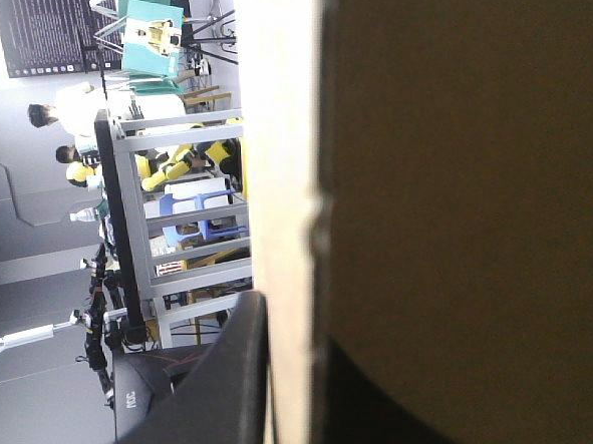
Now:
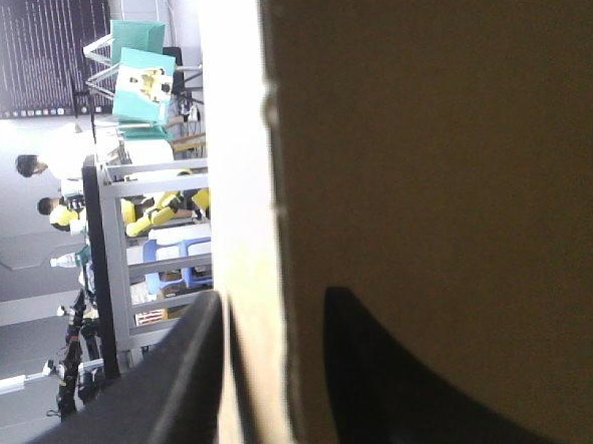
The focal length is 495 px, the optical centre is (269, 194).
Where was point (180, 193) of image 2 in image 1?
[193, 148]
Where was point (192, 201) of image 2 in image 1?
[205, 156]
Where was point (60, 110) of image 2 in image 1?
[70, 67]
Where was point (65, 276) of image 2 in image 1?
[85, 230]
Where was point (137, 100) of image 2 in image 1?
[147, 54]
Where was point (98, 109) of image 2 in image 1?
[108, 65]
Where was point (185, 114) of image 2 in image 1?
[195, 68]
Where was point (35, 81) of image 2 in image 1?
[43, 38]
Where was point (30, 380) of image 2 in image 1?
[58, 329]
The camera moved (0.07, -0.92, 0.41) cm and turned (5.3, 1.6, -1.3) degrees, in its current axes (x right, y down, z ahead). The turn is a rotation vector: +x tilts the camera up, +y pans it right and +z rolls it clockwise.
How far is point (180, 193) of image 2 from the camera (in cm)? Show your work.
In image 1: (193, 148)
Lens distortion: small
With the camera's turn undone = (193, 148) rotated by (-5.3, -1.6, 1.3) degrees = (180, 192)
Parallax in y = 192 − 193 = -1 px, too small to triangulate
Depth by eye ≈ 286.5 cm
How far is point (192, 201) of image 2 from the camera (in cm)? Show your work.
In image 1: (205, 156)
Lens distortion: small
With the camera's turn undone = (205, 156) rotated by (-5.3, -1.6, 1.3) degrees = (191, 200)
Parallax in x = 191 − 192 = -1 px, too small to triangulate
Depth by eye ≈ 303.2 cm
